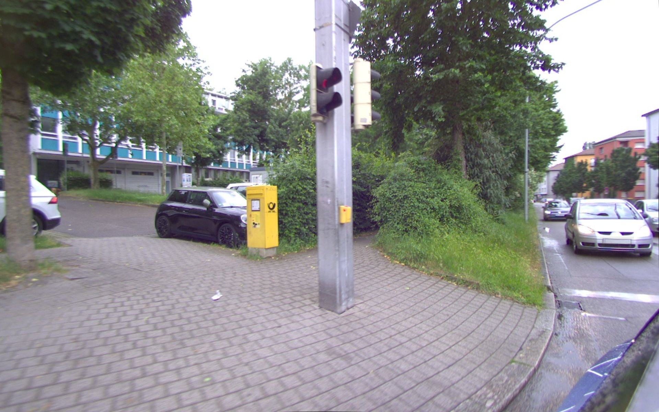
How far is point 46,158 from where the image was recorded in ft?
114

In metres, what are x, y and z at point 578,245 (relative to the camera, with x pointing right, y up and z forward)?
(7.26, -1.20, 9.75)

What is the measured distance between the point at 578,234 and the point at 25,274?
485 inches

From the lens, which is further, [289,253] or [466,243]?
[289,253]

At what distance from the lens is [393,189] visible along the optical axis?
8.18 m

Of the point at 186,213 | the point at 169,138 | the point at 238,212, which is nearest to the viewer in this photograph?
the point at 238,212

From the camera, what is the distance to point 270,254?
22.1 ft

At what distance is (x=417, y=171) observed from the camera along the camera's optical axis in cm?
830

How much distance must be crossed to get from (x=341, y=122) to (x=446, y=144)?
8279 millimetres

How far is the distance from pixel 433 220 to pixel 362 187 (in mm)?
2960

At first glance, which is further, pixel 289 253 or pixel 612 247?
pixel 612 247

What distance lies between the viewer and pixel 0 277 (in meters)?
4.44

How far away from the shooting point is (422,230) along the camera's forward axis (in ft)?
23.4

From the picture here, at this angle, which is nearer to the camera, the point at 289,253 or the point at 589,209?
the point at 289,253

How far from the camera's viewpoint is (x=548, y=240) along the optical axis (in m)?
11.6

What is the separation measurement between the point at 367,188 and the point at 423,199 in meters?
3.25

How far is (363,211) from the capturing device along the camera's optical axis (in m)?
11.0

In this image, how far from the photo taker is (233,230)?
823 cm

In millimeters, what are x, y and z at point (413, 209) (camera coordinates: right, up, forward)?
(1982, -170, 7606)

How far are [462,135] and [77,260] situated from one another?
33.8 ft

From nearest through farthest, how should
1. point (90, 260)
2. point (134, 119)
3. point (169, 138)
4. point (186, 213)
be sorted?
point (90, 260) < point (186, 213) < point (134, 119) < point (169, 138)

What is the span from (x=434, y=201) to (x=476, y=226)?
3.98ft

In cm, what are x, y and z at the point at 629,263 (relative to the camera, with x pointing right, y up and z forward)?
(748, -145, 835)
